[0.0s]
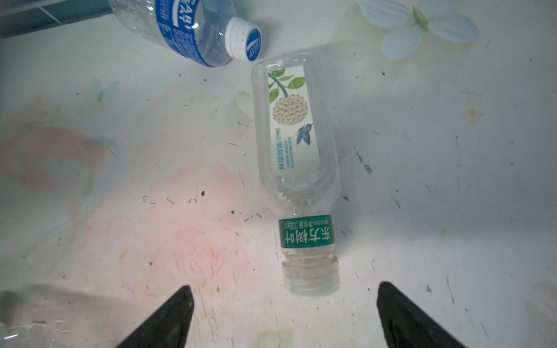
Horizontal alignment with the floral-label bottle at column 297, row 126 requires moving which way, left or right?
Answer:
right
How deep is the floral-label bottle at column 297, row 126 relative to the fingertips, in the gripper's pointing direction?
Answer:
7.4 cm
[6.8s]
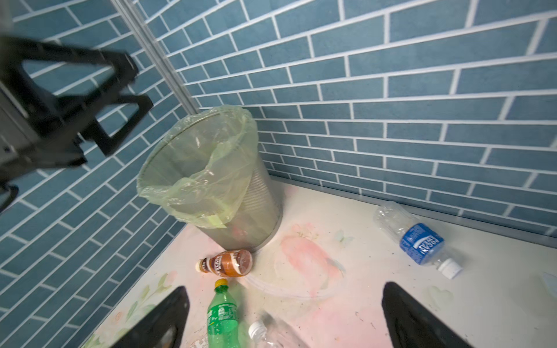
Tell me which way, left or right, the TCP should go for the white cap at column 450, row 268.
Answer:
right
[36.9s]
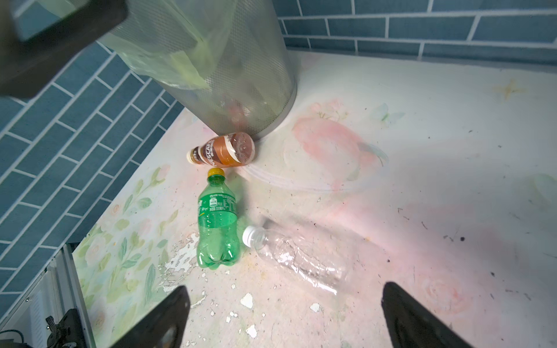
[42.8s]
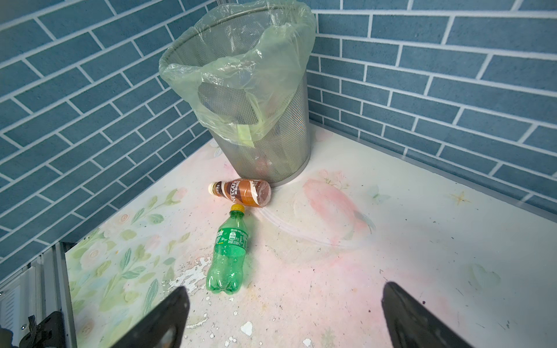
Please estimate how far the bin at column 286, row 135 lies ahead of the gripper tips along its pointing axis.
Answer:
33.3 cm
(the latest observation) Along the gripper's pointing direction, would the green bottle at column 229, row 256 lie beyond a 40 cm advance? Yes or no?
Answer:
no
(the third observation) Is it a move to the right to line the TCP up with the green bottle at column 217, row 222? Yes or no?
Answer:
no
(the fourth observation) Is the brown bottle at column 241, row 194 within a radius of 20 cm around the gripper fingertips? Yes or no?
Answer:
no
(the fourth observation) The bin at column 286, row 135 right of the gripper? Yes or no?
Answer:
yes
